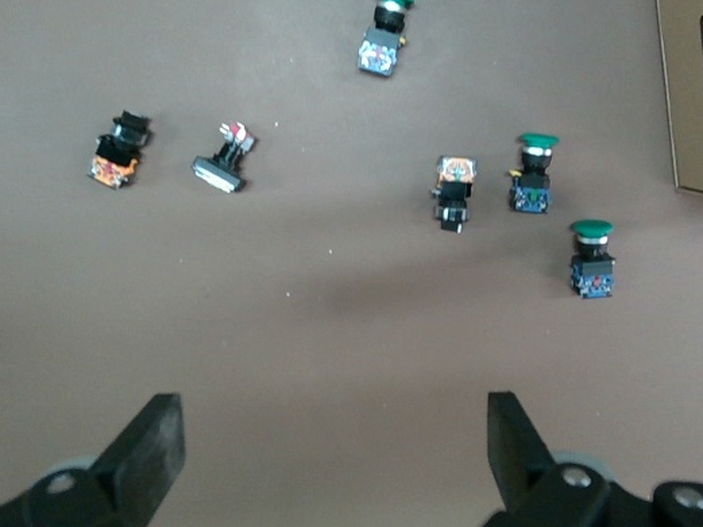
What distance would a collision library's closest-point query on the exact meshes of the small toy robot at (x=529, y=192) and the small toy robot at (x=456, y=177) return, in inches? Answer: 1.3
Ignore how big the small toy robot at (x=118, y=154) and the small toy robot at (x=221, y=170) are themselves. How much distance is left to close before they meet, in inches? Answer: 2.1
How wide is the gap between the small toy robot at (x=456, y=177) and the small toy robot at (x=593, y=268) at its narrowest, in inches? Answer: 4.2
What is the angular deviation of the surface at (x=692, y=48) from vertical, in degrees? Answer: 2
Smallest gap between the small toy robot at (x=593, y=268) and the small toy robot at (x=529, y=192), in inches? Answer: 1.4
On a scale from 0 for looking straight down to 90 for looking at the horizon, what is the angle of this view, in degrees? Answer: 16
